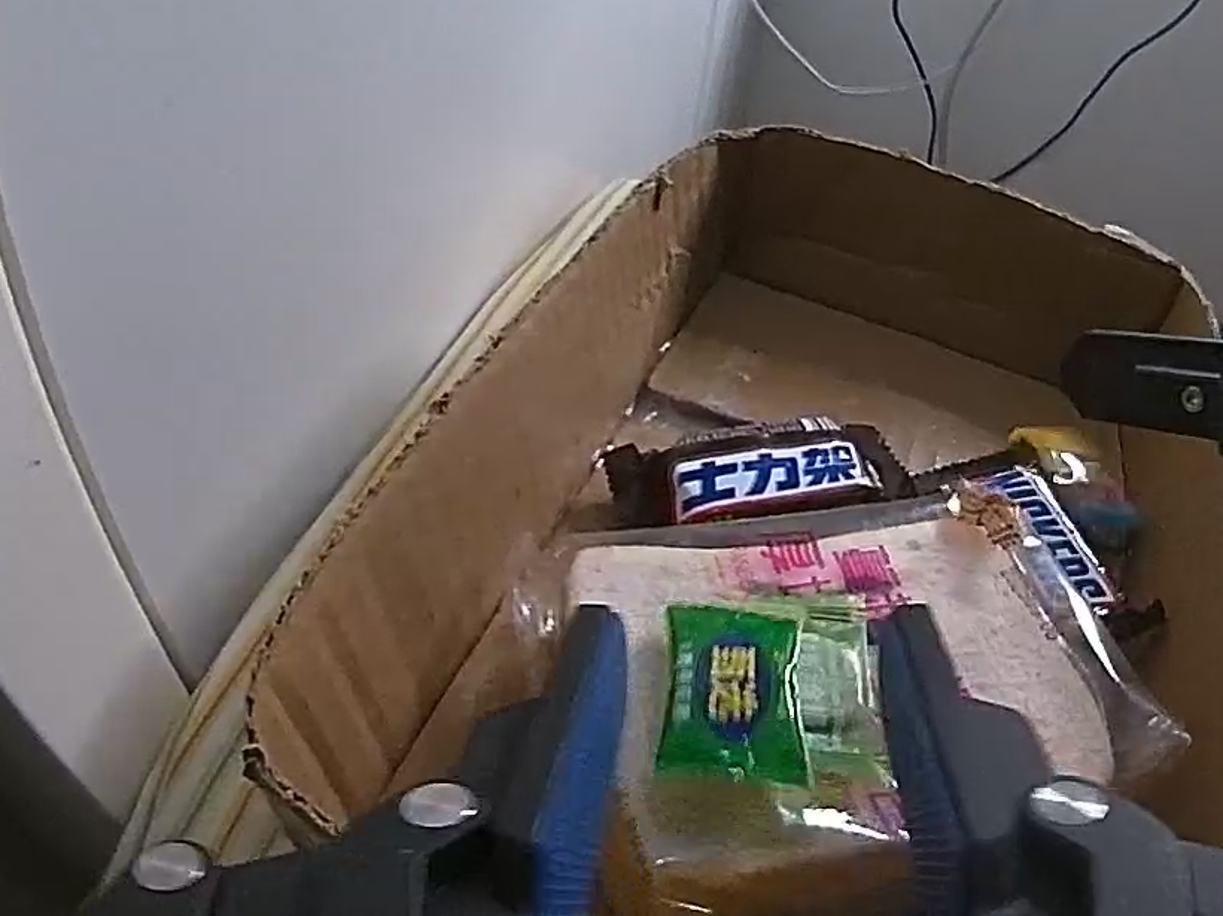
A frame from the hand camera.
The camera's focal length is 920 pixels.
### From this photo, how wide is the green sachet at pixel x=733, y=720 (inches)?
To fit around the green sachet at pixel x=733, y=720, the fingers should spread 0.9 in.

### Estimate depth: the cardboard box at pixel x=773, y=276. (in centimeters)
The range from the camera to the cardboard box at pixel x=773, y=276 is 32.6 cm.

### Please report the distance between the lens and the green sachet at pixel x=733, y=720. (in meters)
The distance from the camera to the green sachet at pixel x=733, y=720 is 0.149 m.

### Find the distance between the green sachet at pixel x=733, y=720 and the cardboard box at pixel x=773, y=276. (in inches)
Straight-line distance, the green sachet at pixel x=733, y=720 to the cardboard box at pixel x=773, y=276: 8.0 in.

